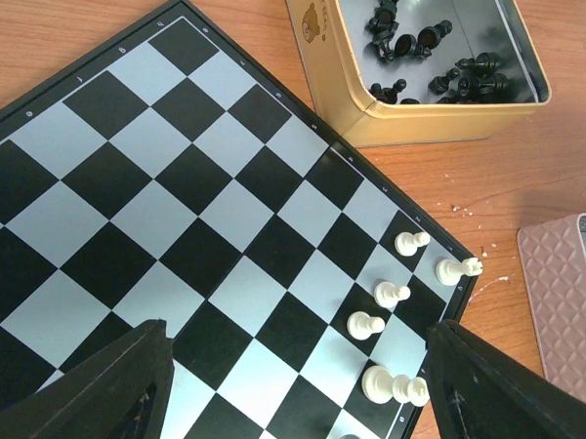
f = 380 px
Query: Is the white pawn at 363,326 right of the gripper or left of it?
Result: Right.
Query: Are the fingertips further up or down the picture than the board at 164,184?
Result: Down.
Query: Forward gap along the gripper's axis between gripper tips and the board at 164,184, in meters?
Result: 0.122 meters.
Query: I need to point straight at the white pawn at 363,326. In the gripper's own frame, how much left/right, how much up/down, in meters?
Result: Right by 0.036 meters, then down by 0.080 meters.
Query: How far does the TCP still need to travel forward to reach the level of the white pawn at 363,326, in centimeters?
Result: 9.5 centimeters.
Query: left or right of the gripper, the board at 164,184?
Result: Left.
